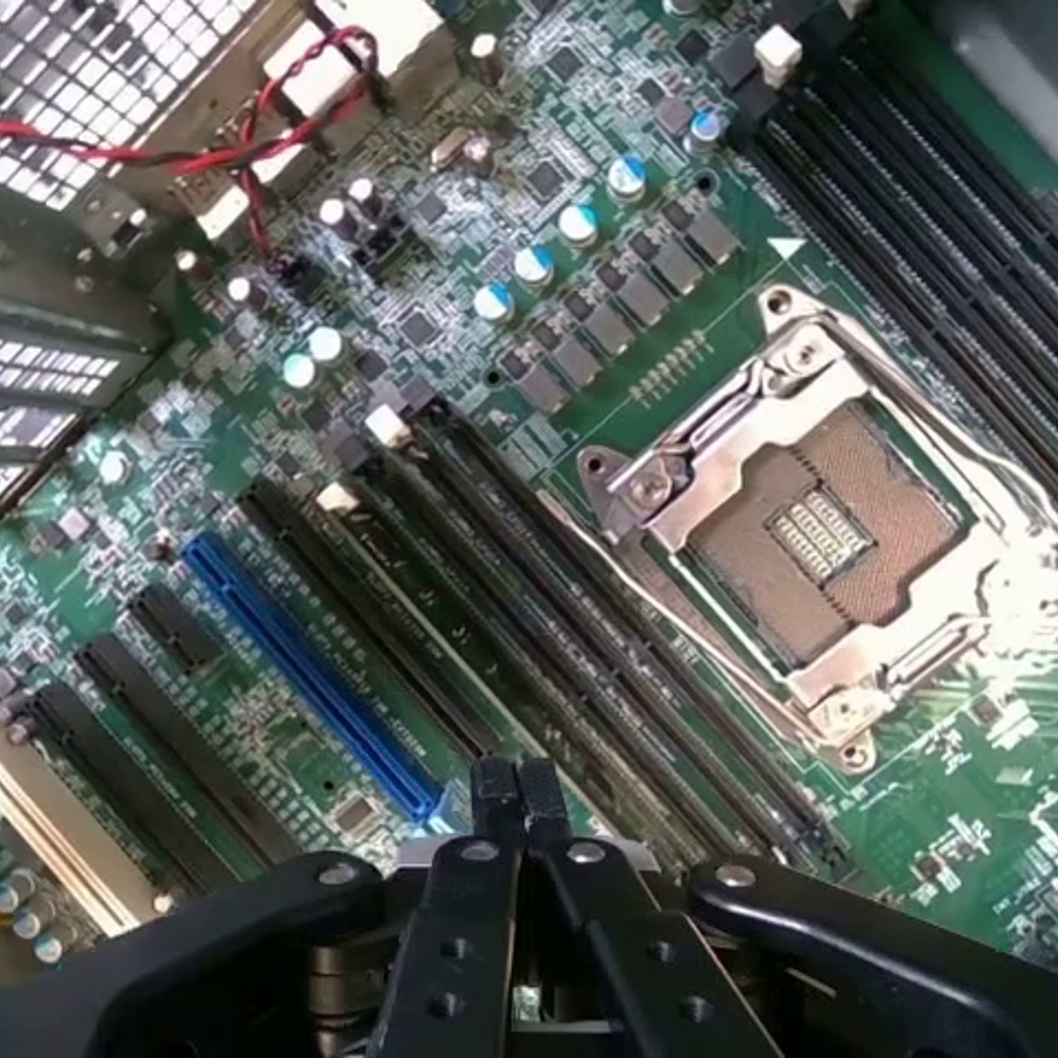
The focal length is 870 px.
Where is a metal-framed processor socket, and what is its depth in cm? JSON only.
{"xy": [825, 532], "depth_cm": 20.2}
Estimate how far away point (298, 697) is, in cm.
22.7
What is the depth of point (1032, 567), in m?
0.196
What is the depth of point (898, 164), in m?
0.190
